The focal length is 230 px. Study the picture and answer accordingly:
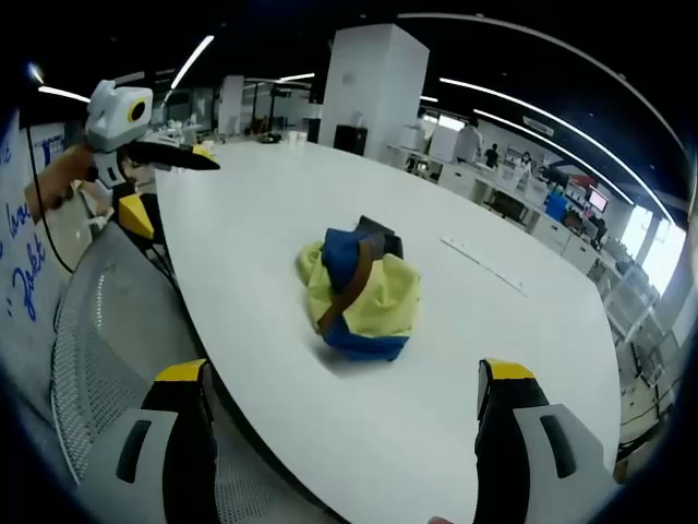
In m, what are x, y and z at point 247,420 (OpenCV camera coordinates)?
(-0.105, 0.170, 0.191)

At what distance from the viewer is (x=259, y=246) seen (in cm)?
43.4

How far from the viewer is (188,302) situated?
289mm

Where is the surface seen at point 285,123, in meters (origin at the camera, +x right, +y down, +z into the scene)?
(-1.621, -3.814, 5.359)

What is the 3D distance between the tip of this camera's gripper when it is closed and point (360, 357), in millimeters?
141

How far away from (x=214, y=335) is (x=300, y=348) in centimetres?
11.7

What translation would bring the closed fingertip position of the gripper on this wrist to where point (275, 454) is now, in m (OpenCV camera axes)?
(-0.079, 0.133, 0.034)

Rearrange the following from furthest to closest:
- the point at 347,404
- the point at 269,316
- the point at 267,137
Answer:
1. the point at 267,137
2. the point at 269,316
3. the point at 347,404

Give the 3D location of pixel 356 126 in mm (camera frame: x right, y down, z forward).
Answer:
(151, -1778, 2622)

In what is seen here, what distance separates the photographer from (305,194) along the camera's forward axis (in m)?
0.684

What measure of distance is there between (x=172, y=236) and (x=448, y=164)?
2.454m

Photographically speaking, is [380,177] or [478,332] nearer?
[478,332]

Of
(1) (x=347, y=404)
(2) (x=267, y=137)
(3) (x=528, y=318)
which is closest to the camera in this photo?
(1) (x=347, y=404)

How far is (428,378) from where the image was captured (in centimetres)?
25.9

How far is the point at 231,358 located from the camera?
0.240 meters

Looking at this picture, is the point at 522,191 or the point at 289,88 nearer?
the point at 522,191

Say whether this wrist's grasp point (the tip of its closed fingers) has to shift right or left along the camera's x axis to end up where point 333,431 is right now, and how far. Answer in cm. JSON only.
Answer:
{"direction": "left", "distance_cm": 2.3}

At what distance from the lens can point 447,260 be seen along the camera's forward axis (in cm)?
50.2

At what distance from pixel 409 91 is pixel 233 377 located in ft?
11.849

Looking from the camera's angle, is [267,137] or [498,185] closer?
[267,137]

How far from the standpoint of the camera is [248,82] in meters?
4.443

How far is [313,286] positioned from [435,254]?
12.43 inches

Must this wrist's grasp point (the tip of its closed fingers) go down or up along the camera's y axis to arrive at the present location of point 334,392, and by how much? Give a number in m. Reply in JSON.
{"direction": "down", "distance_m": 0.090}

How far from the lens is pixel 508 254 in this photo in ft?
1.952

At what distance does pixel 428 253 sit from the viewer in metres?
0.511

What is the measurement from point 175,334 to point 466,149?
4568 mm

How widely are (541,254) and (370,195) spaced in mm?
724
